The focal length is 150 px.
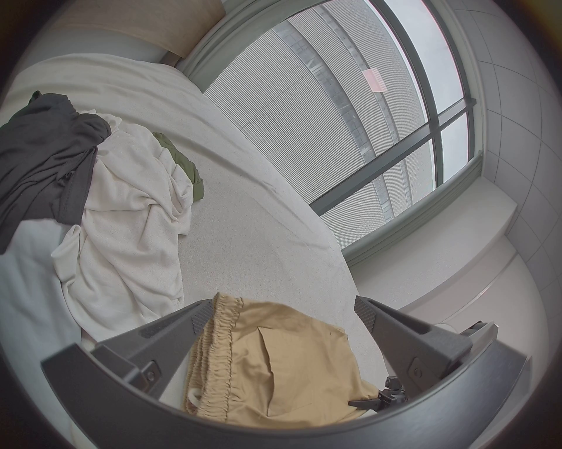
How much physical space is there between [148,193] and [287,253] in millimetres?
381

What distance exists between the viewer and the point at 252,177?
0.531m

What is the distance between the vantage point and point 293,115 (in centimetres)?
94.9

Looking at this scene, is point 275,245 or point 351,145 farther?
point 351,145

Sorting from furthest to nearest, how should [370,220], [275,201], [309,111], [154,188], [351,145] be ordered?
[370,220], [351,145], [309,111], [275,201], [154,188]

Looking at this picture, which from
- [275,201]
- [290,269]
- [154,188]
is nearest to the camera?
[154,188]

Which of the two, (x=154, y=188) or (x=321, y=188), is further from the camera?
(x=321, y=188)

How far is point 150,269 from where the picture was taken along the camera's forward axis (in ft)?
0.397

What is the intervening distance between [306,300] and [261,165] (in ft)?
2.228

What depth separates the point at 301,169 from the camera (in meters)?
1.239

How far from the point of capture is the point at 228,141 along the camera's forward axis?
55.6 cm

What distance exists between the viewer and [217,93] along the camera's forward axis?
779 mm

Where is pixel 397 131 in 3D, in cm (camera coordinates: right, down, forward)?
(110.3, -88.1, 105.3)

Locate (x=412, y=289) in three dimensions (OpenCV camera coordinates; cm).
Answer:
(155.7, 76.6, 134.2)

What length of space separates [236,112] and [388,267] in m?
2.285

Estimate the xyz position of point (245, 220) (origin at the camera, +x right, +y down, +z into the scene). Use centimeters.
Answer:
(-8.6, -1.1, 36.6)

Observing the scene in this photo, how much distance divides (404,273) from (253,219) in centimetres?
202.2

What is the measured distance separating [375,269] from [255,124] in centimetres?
208.7

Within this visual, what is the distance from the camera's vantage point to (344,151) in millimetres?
1178

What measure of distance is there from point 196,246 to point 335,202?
1.345 meters

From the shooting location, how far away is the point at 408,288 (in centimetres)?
137.8

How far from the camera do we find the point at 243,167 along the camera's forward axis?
52.9 centimetres

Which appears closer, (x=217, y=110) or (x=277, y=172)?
(x=217, y=110)
